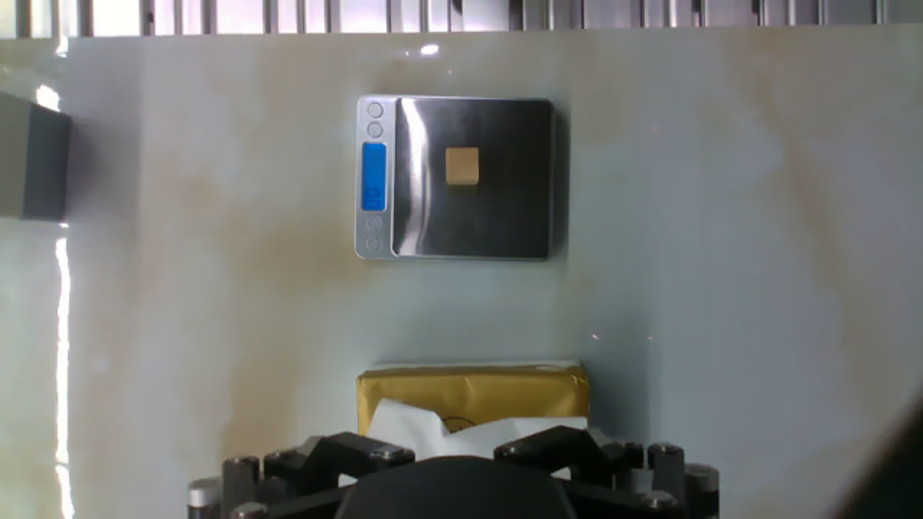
depth of the scale at (453, 152)	39.1 cm
estimated width of the scale at (453, 152)	12.3 cm
